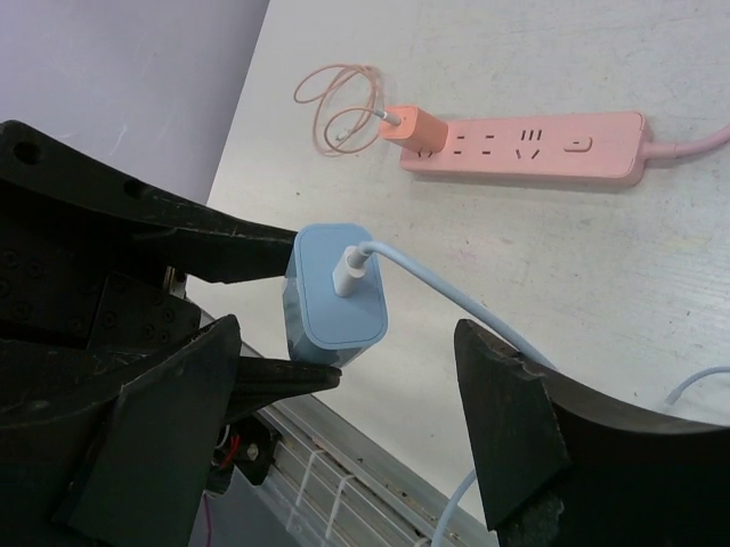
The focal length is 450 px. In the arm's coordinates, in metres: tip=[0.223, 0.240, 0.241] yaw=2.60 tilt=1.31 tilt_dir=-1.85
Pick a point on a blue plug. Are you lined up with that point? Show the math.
Blue plug: pixel (331, 327)
Spot straight below the gripper: (346, 329)
Offset right in the image ≈ 0.005 m (as if seen from straight overhead; perspective puts the point's pixel left of the landing spot)
Offset up in the image ≈ -0.001 m
Image right, in the arm's axes = (cos(yaw), sin(yaw)) = (cos(2.60), sin(2.60)) = (-0.857, 0.516)
Image up, in the arm's axes = (-sin(yaw), cos(yaw)) = (-0.516, -0.857)
Move = offset right × image right + offset up × image up = 0.005 × (-0.857, 0.516) + (-0.001) × (-0.516, -0.857) = (-0.004, 0.003) m
Target = tip + move = (0.223, 0.240) + (-0.004, 0.003) = (0.219, 0.243) m
Distance to move = √((-0.004)² + 0.003²) = 0.005 m
Lined up (within 0.02 m)? 0.005 < 0.02, so yes
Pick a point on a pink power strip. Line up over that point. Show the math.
Pink power strip: pixel (594, 148)
Spot straight below the gripper: (346, 329)
Offset right in the image ≈ 0.040 m
Offset up in the image ≈ 0.147 m
Image right, in the arm's axes = (cos(yaw), sin(yaw)) = (cos(2.60), sin(2.60)) = (-0.857, 0.516)
Image up, in the arm's axes = (-sin(yaw), cos(yaw)) = (-0.516, -0.857)
Move = offset right × image right + offset up × image up = 0.040 × (-0.857, 0.516) + 0.147 × (-0.516, -0.857) = (-0.110, -0.105) m
Target = tip + move = (0.223, 0.240) + (-0.110, -0.105) = (0.113, 0.135) m
Distance to move = √((-0.110)² + (-0.105)²) = 0.152 m
Lined up before the move (within 0.02 m)? 0.152 ≥ 0.02, so no
